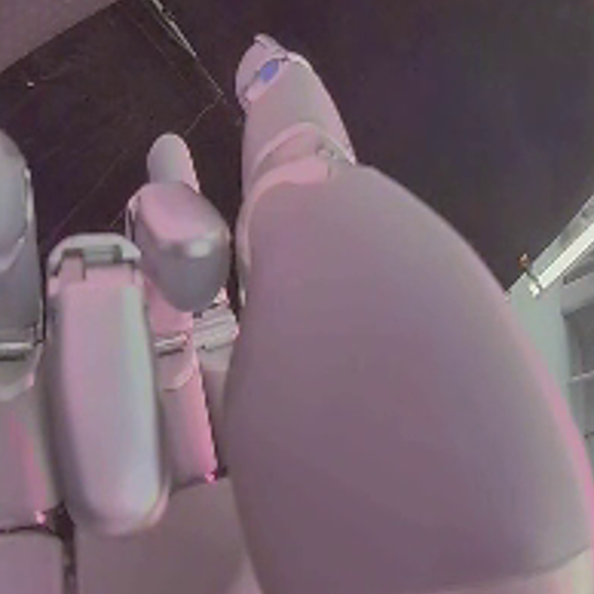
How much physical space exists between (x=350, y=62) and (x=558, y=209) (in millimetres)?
713

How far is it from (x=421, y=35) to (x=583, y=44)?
0.49 m

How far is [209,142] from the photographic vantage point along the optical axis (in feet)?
2.84

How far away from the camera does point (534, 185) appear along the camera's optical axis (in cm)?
104.6

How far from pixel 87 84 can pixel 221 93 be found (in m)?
0.32

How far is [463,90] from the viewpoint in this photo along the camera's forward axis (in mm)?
957

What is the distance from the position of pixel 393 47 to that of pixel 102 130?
69.6 centimetres

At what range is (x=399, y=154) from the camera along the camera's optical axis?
1.02 metres

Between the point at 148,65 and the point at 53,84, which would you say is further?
the point at 148,65

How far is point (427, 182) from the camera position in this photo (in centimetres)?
105.1

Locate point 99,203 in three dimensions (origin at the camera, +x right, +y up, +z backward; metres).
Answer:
(-0.381, 0.137, -0.731)

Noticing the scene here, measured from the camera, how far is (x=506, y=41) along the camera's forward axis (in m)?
0.90

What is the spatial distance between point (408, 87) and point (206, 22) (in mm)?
516

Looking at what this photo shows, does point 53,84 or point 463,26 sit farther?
point 463,26

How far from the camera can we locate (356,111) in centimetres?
98.2

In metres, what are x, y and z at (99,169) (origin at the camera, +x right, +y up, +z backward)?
(-0.384, 0.190, -0.727)

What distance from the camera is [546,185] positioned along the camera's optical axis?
1043 millimetres

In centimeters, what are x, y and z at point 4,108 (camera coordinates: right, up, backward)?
(-52.1, 25.1, -58.5)

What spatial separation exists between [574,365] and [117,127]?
295.0cm

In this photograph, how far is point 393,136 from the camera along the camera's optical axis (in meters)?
1.01
